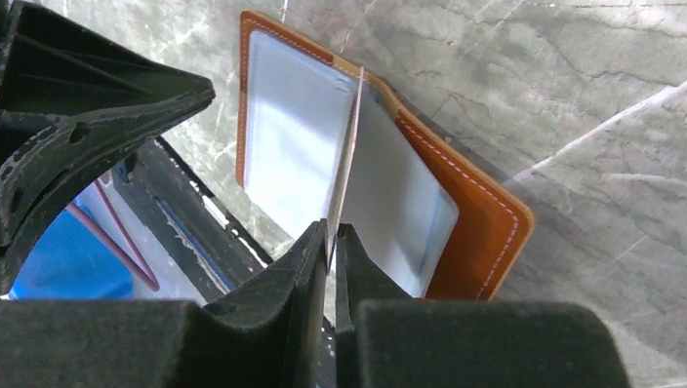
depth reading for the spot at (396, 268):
17.7 centimetres.
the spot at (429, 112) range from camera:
15.0 centimetres.
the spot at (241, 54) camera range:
20.1 centimetres.
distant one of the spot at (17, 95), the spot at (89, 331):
The spot at (17, 95).
